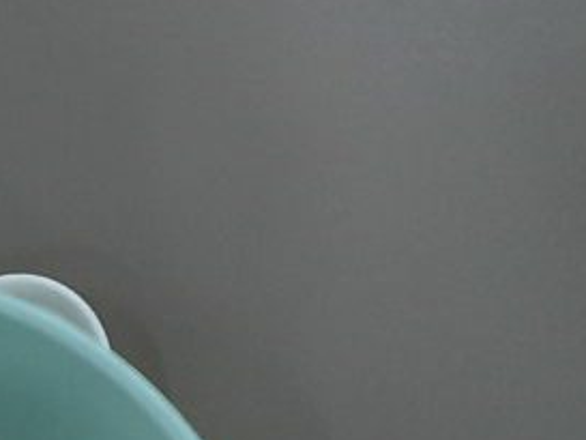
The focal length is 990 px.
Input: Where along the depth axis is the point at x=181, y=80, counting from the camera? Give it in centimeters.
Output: 37.7 cm
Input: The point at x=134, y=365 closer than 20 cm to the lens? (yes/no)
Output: no
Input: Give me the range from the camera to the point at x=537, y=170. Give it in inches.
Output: 14.5 in
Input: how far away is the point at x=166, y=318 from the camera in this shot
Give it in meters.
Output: 0.369 m
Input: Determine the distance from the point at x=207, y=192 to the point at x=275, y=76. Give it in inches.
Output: 2.0 in
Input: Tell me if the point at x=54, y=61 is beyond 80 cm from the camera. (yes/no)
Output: no
